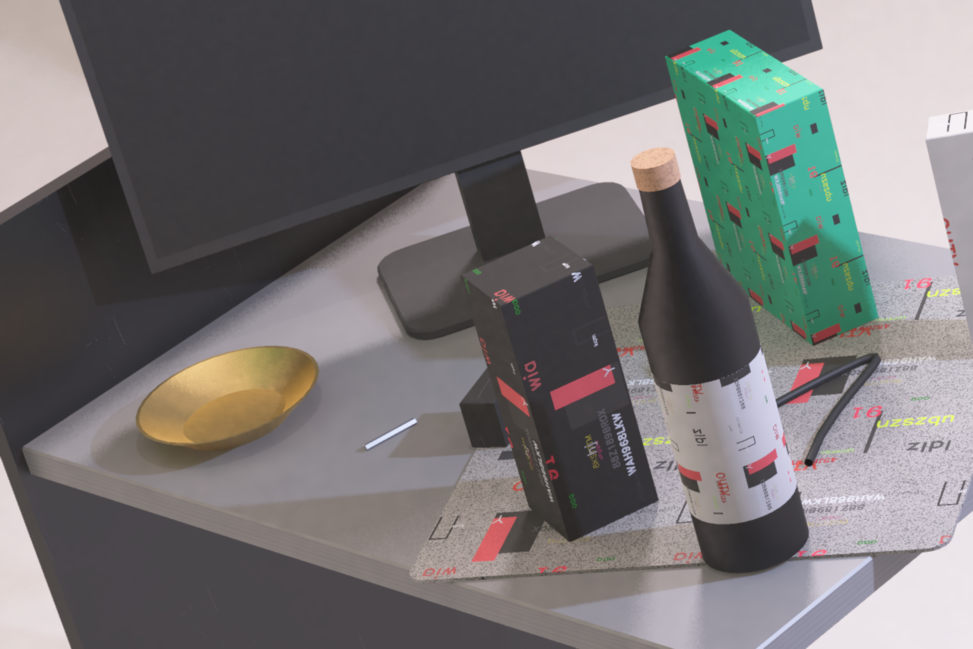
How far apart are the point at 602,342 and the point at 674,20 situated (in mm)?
490

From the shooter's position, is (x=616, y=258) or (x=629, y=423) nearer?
(x=629, y=423)

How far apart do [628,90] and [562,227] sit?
5.40 inches

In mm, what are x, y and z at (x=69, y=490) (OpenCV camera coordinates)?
(-342, 136, 3027)

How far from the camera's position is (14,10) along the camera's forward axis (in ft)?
19.549

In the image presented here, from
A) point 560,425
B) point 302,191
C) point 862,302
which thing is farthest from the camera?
point 302,191

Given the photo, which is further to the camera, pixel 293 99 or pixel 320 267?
pixel 320 267

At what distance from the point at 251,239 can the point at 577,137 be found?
1.986 meters

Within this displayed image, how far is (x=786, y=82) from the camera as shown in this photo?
8.969 feet

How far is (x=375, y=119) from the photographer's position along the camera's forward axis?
9.721ft

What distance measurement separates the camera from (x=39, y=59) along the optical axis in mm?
5727

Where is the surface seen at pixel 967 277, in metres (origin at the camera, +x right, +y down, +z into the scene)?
(0.347, -0.034, 2.667)

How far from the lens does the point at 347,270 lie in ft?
10.240

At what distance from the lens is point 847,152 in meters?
4.674

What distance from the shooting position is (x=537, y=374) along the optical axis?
2560 millimetres

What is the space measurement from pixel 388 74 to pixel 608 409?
18.53 inches

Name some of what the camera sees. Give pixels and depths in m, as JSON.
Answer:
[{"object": "monitor", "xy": [388, 118], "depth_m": 2.965}]

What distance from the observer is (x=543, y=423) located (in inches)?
101.38
